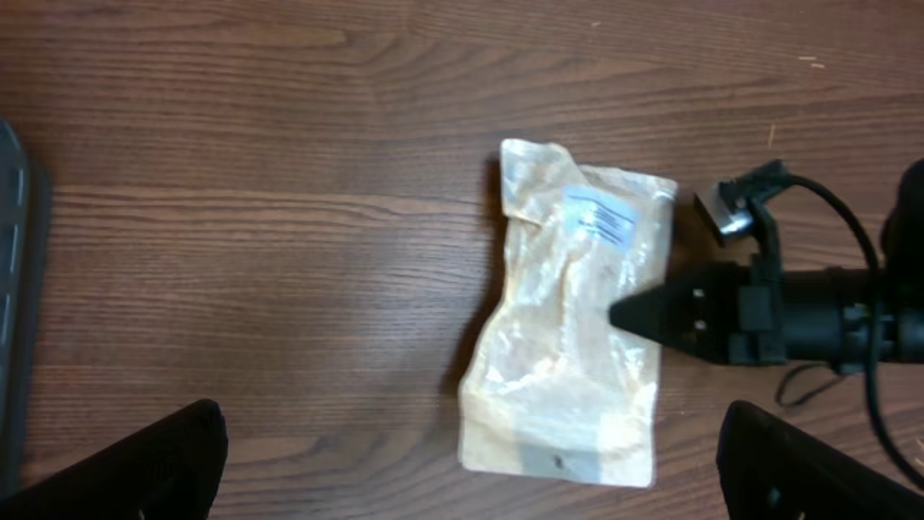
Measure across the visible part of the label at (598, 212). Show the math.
Real size ≈ 3.1 cm
Edge pixels: (590, 235), (606, 194)
Size in pixels = sqrt((606 - 590)^2 + (235 - 194)^2) = 44 px
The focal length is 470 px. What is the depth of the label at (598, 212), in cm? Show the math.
Distance = focal length * real size / size in pixels = 470 * 3.1 / 44 = 33.1 cm
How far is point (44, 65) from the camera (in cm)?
30.1
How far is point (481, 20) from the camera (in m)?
0.363
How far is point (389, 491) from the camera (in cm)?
31.0
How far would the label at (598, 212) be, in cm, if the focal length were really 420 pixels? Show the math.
Distance = focal length * real size / size in pixels = 420 * 3.1 / 44 = 29.6 cm
